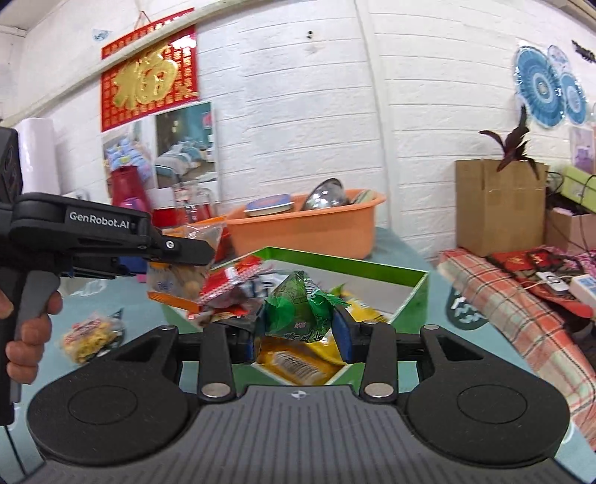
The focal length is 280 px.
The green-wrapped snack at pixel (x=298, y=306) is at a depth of 5.1 inches.
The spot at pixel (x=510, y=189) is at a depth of 21.3 inches.
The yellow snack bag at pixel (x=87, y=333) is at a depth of 12.2 inches.
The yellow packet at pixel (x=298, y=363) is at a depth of 8.5 inches.
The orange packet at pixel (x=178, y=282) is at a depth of 7.1 inches.
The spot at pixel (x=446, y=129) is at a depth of 25.8 inches.
